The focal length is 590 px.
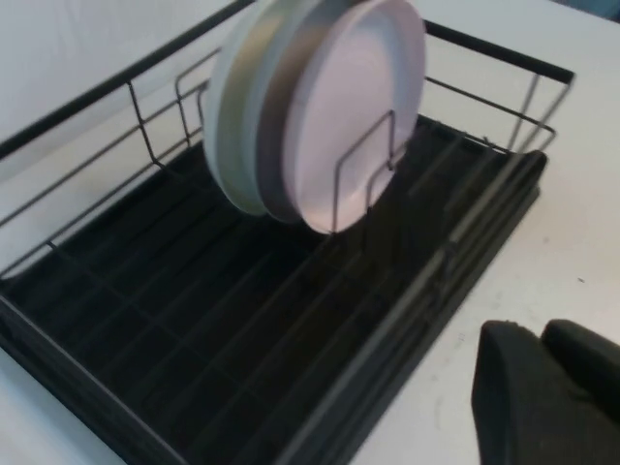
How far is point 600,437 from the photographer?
7.7 centimetres

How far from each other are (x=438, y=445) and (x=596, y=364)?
34.3 centimetres

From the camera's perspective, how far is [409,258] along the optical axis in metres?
0.477

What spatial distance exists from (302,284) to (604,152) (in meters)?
0.337

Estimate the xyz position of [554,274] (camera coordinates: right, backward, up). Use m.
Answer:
(0.203, -0.497, -0.031)

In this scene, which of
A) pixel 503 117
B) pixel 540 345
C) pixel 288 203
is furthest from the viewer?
pixel 503 117

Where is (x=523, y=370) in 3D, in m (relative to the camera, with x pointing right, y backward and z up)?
(0.034, -0.096, -0.021)

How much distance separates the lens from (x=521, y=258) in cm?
51.3

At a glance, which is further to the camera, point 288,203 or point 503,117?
point 503,117

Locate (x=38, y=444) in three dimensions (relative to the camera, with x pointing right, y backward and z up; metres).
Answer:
(-0.206, -0.446, -0.155)

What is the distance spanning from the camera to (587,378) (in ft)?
0.311

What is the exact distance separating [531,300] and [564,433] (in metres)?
0.430

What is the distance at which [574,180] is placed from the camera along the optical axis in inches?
22.12

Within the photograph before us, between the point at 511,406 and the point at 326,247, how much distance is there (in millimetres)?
407

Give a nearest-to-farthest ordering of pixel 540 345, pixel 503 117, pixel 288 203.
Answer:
1. pixel 540 345
2. pixel 288 203
3. pixel 503 117

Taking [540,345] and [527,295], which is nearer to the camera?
[540,345]

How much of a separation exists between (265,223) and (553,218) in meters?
0.260

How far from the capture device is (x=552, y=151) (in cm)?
59.2

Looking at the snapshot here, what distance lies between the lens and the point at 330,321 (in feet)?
1.455

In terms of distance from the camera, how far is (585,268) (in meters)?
0.494

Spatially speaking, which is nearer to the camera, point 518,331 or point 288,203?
point 518,331

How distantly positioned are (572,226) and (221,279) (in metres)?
0.311

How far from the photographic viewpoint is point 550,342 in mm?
108
